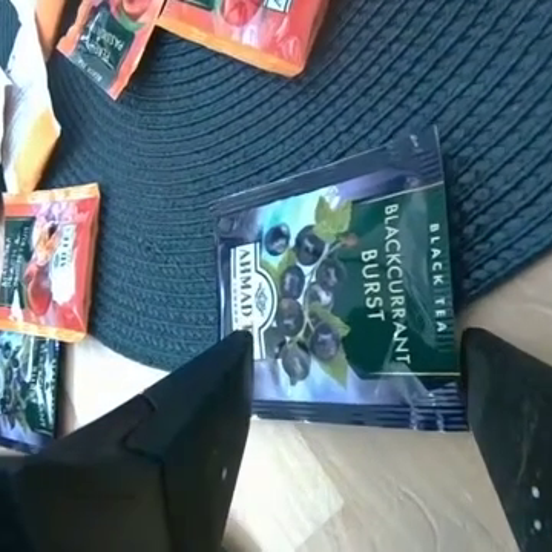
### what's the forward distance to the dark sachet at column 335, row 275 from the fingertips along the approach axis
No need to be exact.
0.02 metres

